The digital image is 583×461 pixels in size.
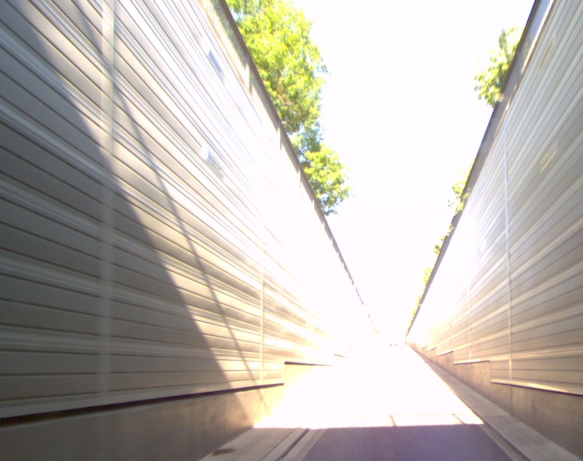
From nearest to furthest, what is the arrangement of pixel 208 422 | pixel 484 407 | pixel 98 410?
pixel 98 410
pixel 208 422
pixel 484 407

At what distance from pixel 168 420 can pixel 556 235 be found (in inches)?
215

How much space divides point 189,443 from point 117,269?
2472mm

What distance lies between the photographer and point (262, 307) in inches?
372

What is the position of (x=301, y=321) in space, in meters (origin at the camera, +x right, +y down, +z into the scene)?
(0.29, 2.48, 13.17)

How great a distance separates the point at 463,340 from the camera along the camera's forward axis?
14478 mm

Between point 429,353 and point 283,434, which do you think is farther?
point 429,353

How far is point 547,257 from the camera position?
6280mm

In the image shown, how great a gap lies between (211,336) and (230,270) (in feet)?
4.30

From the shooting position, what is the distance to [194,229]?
22.4 feet

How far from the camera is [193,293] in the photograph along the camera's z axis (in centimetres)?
656

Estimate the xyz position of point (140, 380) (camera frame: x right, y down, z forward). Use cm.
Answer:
(-152, 156, 510)

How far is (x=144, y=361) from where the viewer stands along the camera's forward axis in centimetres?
524

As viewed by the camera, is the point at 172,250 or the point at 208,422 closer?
the point at 172,250

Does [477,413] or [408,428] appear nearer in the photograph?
[408,428]

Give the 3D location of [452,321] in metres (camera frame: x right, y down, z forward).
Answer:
(6.24, 3.37, 17.30)

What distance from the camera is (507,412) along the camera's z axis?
26.7ft

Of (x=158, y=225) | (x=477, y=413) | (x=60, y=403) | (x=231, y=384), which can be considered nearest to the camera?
(x=60, y=403)

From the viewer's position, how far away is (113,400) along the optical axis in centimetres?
462

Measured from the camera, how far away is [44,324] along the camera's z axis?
4.00m

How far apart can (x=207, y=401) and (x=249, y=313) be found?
2387 millimetres

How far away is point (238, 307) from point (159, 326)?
2645mm

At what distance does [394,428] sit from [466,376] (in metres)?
6.48
